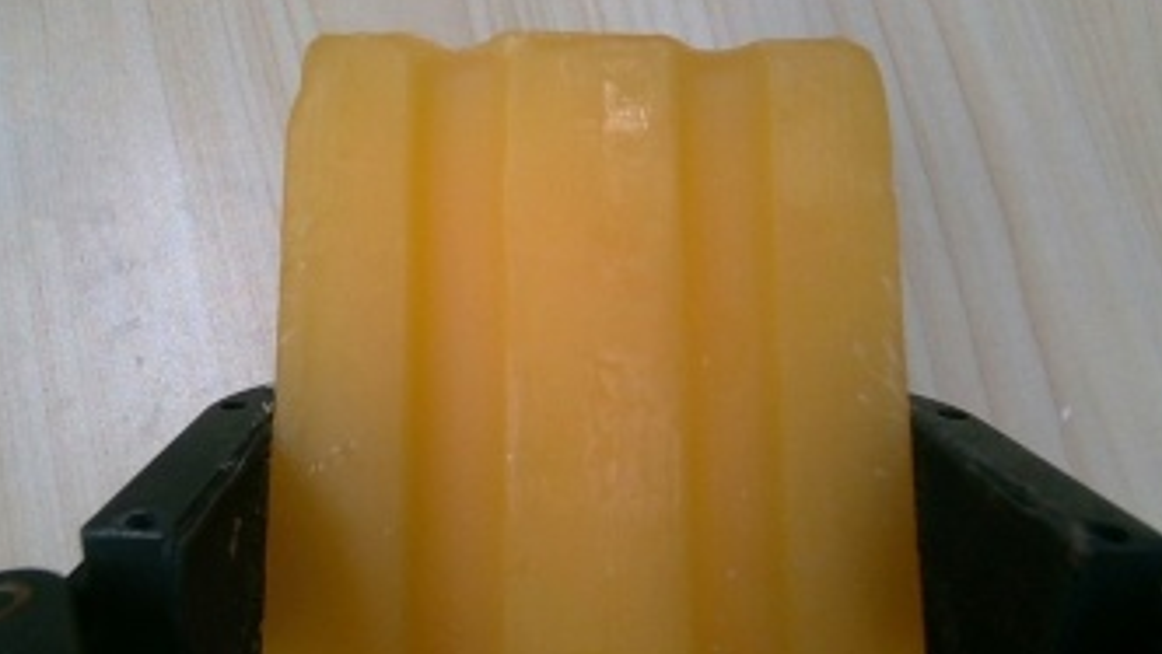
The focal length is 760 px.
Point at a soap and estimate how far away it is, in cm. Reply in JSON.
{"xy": [593, 599], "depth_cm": 7.1}
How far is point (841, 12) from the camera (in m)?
0.185
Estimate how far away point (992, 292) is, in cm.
17.5
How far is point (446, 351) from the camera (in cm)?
7.8
